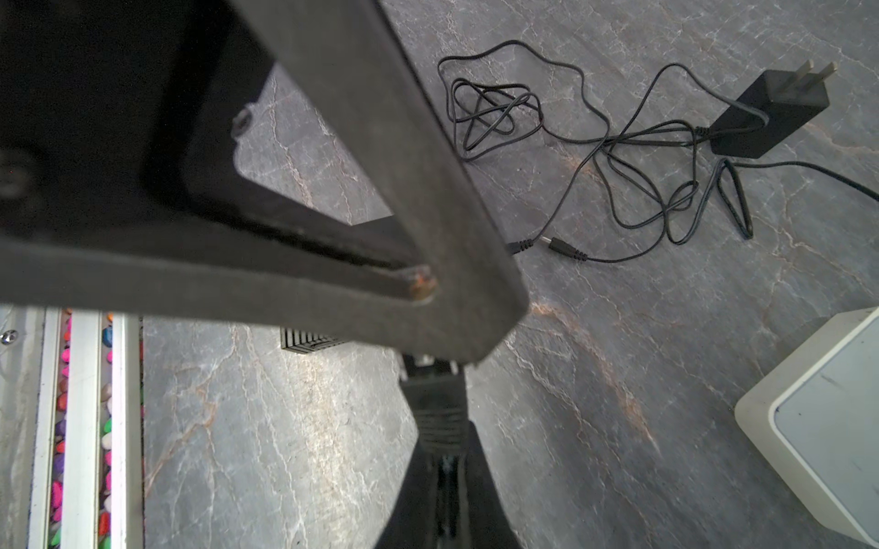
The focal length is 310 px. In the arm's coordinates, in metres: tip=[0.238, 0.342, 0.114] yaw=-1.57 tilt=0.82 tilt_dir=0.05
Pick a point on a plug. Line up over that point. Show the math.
Plug: pixel (789, 94)
Going straight down, the gripper lands at: (449, 412)
Offset right in the picture ≈ 0.218 m
Offset up in the picture ≈ 0.175 m
Picture right, in the arm's axes = (cos(yaw), sin(yaw)) = (cos(-1.57), sin(-1.57)) = (0.001, -1.000)
Picture up, in the arm's axes = (-sin(yaw), cos(yaw)) = (1.000, 0.001)
Move = offset right × picture right + offset up × picture up = 0.218 × (0.001, -1.000) + 0.175 × (1.000, 0.001) = (0.175, -0.218) m
New position = tip + move = (0.238, 0.342) + (0.175, -0.218) = (0.413, 0.124) m
Length of the move = √(0.175² + (-0.218)²) = 0.280 m
Lined up already (within 0.02 m)? 0.280 ≥ 0.02, so no
